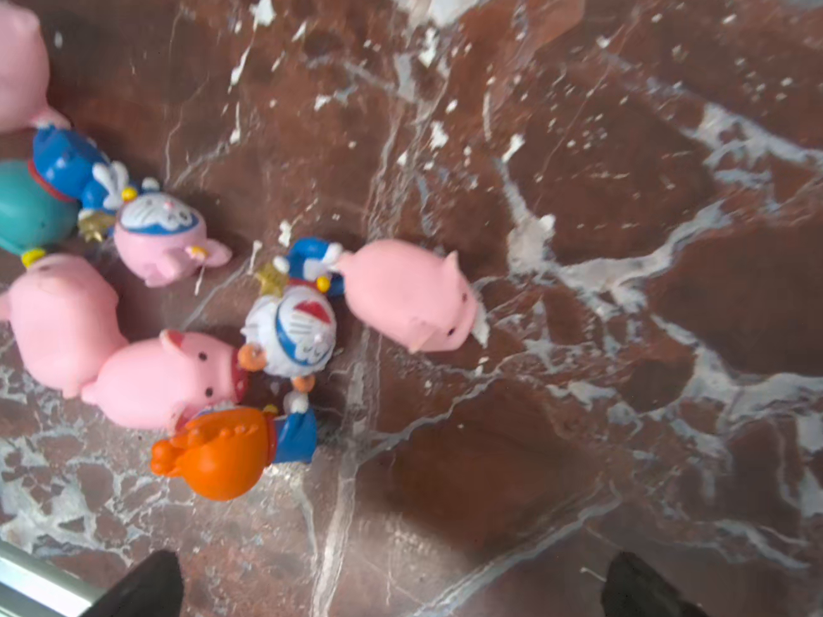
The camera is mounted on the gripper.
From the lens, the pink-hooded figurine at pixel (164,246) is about 0.142 meters away.
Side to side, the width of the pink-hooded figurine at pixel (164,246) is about 0.031 meters.
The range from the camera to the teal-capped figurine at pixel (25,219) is 0.148 meters.
